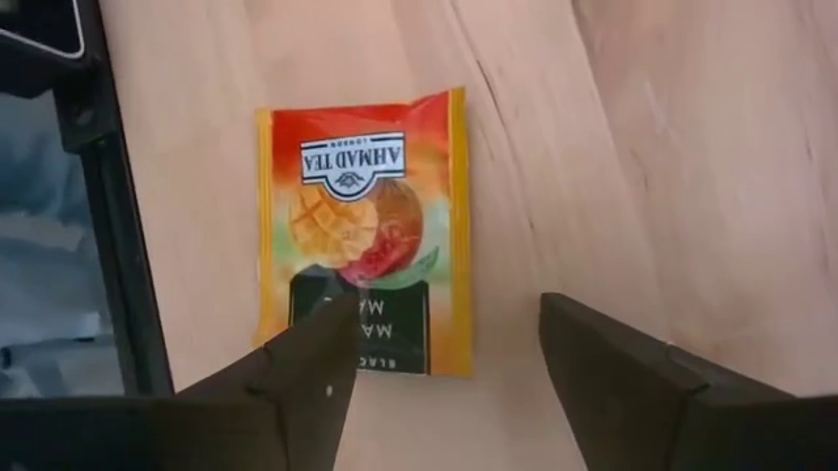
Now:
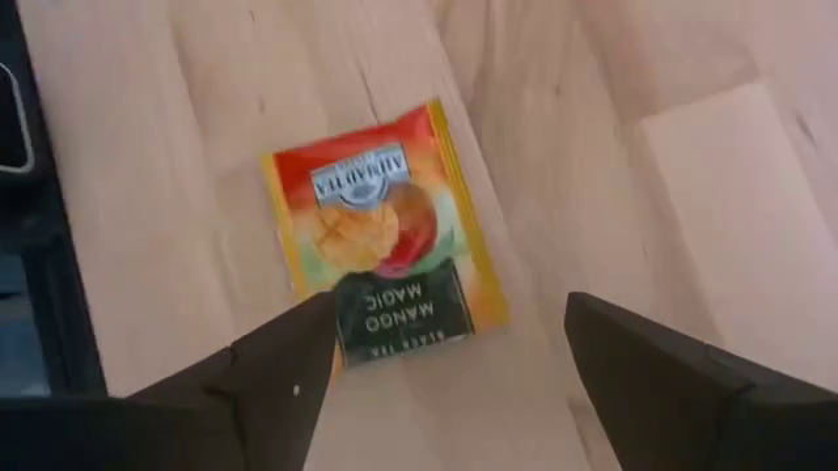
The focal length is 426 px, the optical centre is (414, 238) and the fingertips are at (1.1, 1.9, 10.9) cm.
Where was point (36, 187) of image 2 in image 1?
[84, 76]
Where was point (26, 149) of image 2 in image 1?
[78, 34]
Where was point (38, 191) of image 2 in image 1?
[88, 81]
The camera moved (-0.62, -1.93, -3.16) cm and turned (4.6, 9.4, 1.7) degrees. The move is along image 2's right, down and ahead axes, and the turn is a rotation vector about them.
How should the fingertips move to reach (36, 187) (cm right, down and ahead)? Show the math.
In image 1: (84, 76)
Lens distortion: small
Corrected for the turn = (84, 76) rotated by (-4.6, -9.4, -1.7) degrees = (-38, 104)
Disparity in y = 104 − 187 = -83 px
Pixels from centre = 104 − 238 = -134 px
Depth = (focal length × move down − pixels from centre × move ahead) ÷ disparity = (426 × (-1.93) − (-134) × (-3.16)) ÷ (-83) = (-822.18 − 423.44) ÷ (-83) = -1245.62 ÷ (-83) = 15.0 cm
Right of the camera ≈ -13.5 cm
Down from the camera ≈ -1.8 cm
Offset = (right, down, depth) − fingertips = (-13.5, -1.8, 15.0) − (1.1, 1.9, 10.9) = (-14.6, -3.7, 4.1) cm
If I closed now, would that point be between the fingertips? no
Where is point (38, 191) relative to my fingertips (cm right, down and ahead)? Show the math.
In image 1: (88, 81)
Lens distortion: small
Corrected for the turn = (88, 81) rotated by (-4.6, -9.4, -1.7) degrees = (-33, 109)
Disparity in y = 109 − 191 = -82 px
Pixels from centre = 109 − 238 = -129 px
Depth = (focal length × move down − pixels from centre × move ahead) ÷ disparity = (426 × (-1.93) − (-129) × (-3.16)) ÷ (-82) = (-822.18 − 407.64) ÷ (-82) = -1229.82 ÷ (-82) = 15.0 cm
Right of the camera ≈ -13.4 cm
Down from the camera ≈ -1.7 cm
Offset = (right, down, depth) − fingertips = (-13.4, -1.7, 15.0) − (1.1, 1.9, 10.9) = (-14.5, -3.6, 4.1) cm
If I closed now, would that point be between the fingertips? no
